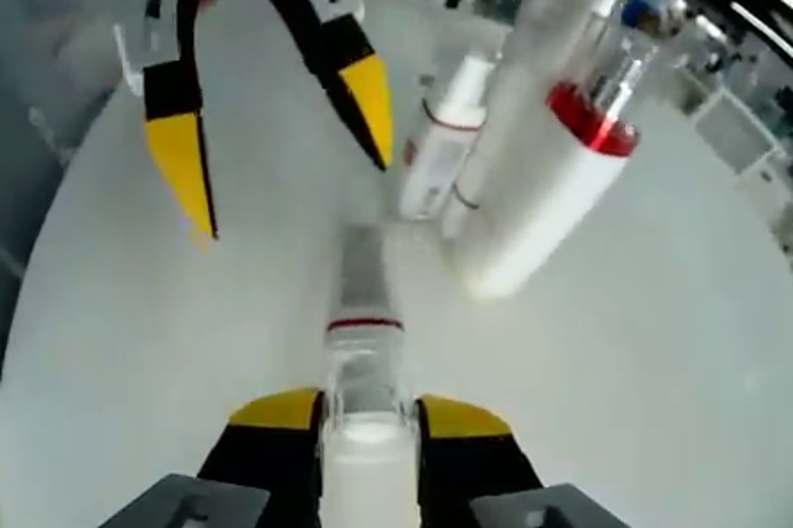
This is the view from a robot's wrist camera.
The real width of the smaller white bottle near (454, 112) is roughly 1.2 inches.
